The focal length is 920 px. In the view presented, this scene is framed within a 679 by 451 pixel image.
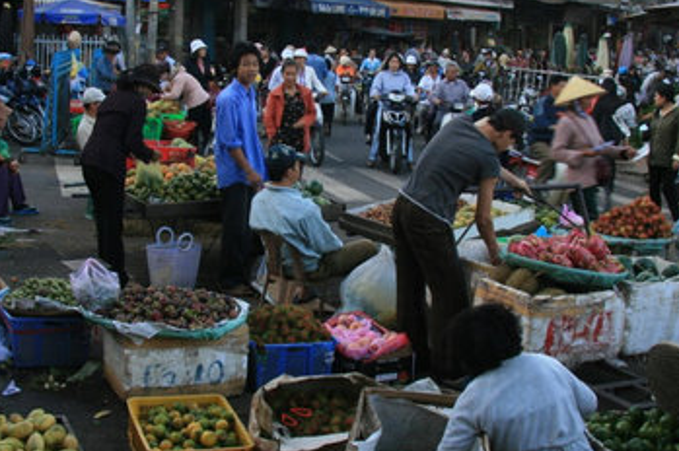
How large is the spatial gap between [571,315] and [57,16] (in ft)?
64.6

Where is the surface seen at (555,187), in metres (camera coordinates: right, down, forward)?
(2.08, -0.37, 9.01)

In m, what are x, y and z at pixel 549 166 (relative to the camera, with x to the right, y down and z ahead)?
(2.25, -0.65, 10.00)

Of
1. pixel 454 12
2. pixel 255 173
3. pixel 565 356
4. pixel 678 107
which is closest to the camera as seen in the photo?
pixel 565 356

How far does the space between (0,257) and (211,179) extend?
2125 mm

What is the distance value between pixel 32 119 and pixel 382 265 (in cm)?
1145

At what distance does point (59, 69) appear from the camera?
1514cm

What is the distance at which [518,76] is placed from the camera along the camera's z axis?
86.6 ft

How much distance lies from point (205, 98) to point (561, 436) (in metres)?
10.2

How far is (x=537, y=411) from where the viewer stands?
13.0 feet

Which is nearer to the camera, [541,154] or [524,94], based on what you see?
[541,154]

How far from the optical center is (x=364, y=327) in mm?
6185

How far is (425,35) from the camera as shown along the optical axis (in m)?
35.1

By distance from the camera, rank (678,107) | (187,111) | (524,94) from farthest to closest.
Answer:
(524,94) > (187,111) > (678,107)

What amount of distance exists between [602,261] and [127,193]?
4361mm

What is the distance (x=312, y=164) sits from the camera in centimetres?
1526

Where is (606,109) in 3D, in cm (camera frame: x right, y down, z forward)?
(367, -161, 1282)

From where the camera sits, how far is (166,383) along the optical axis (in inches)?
217

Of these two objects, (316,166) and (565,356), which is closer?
(565,356)

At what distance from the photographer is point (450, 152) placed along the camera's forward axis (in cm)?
564

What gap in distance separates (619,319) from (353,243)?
2.08 m

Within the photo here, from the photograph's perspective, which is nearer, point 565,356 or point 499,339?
point 499,339

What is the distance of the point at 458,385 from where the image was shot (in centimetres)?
584
